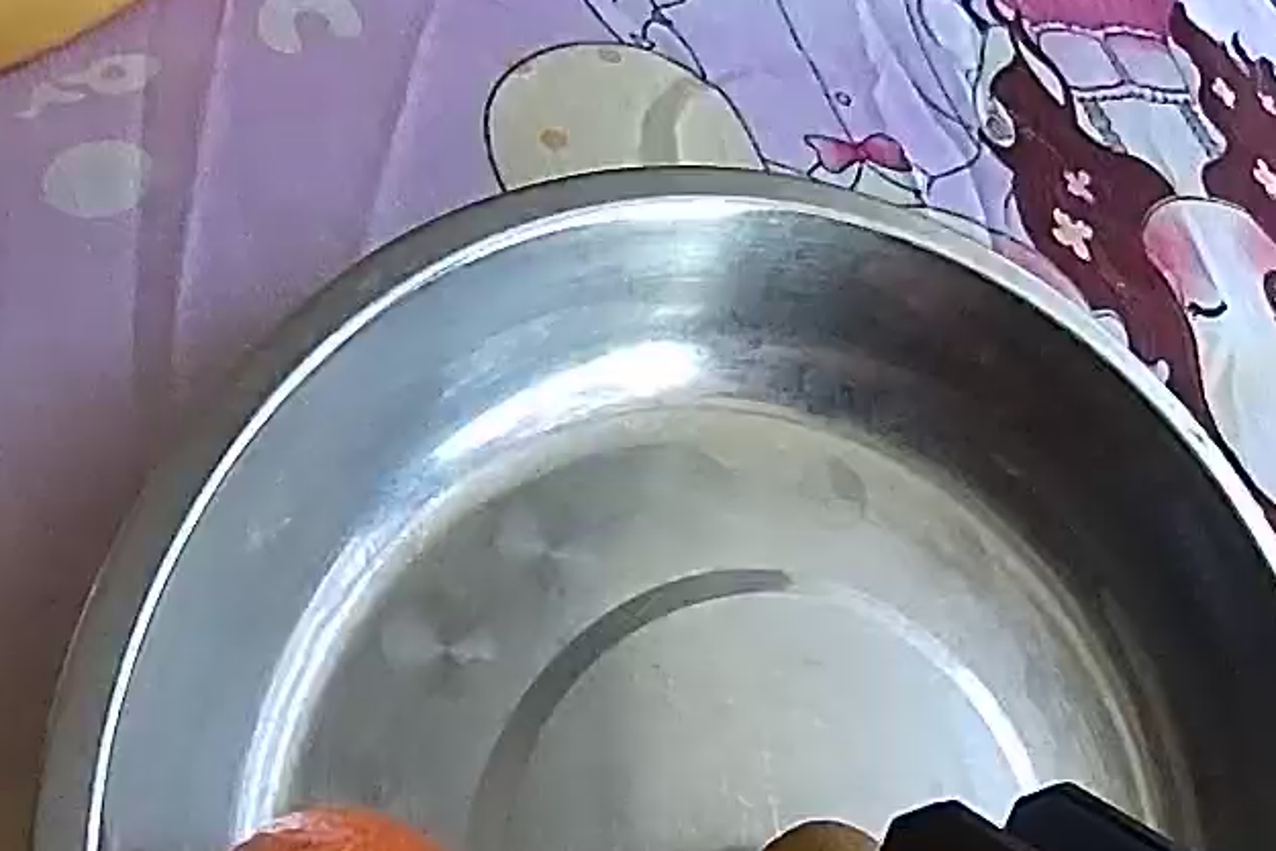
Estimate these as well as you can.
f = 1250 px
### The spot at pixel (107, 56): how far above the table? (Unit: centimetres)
roughly 0.0 cm

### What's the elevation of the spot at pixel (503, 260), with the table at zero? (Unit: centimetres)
roughly 2.7 cm

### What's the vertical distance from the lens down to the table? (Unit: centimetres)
roughly 17.3 cm

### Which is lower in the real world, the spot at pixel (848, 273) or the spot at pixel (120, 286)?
the spot at pixel (120, 286)

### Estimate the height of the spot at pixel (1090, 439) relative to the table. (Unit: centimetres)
roughly 1.6 cm

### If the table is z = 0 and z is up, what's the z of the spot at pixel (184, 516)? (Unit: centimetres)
roughly 2.9 cm

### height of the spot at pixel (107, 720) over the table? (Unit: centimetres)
roughly 2.8 cm

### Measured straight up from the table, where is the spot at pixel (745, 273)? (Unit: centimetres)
roughly 1.9 cm

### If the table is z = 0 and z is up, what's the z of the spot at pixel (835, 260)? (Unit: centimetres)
roughly 2.3 cm

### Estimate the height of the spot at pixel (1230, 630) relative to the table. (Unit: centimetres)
roughly 1.6 cm

